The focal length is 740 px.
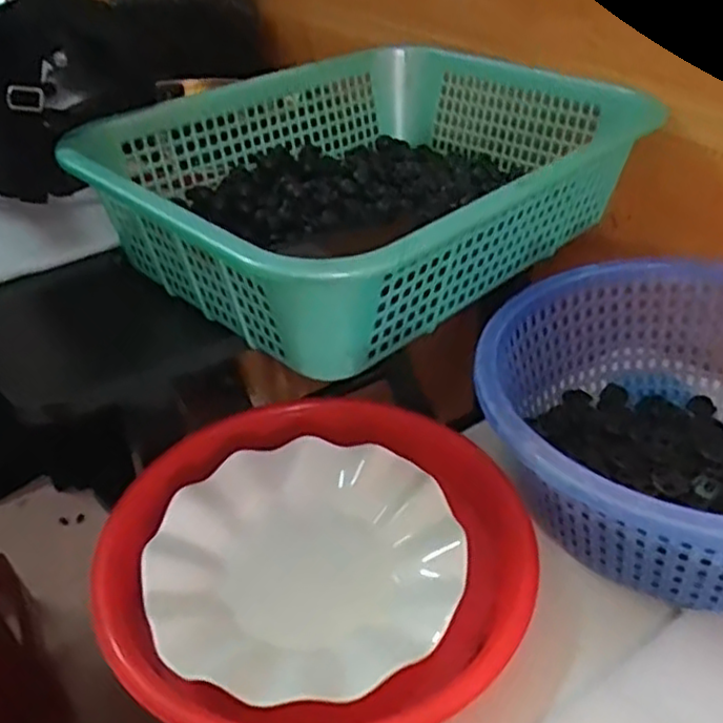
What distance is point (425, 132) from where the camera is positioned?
0.711m

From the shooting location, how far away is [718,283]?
54.4cm

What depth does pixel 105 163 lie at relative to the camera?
0.531m

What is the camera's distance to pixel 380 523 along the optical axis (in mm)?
471

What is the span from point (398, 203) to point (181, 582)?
0.312m

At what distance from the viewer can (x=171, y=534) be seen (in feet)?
1.491

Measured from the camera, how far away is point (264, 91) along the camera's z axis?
0.619m

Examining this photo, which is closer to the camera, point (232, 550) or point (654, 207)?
point (232, 550)

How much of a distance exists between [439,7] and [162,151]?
790mm

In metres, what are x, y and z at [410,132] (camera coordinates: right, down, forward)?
(0.048, -0.223, 0.717)

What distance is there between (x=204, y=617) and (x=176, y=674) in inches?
1.65

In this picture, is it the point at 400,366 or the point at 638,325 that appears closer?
the point at 638,325

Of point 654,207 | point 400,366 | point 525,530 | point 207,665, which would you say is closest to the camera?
point 207,665

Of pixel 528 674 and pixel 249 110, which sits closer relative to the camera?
pixel 528 674

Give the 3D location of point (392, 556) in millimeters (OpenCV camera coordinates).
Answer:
(19, 120, 454)

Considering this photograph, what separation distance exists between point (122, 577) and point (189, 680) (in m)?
0.075

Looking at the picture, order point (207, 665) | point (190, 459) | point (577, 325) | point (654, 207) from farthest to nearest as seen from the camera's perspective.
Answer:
point (654, 207)
point (577, 325)
point (190, 459)
point (207, 665)

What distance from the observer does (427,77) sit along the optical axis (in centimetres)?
68.6

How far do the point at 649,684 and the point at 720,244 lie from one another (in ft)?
1.217

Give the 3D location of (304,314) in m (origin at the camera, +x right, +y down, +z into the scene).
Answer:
(-0.031, -0.025, 0.400)

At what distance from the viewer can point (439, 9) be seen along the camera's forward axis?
1.184 metres

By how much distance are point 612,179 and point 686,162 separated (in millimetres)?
93

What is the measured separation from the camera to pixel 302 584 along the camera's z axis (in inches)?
17.60
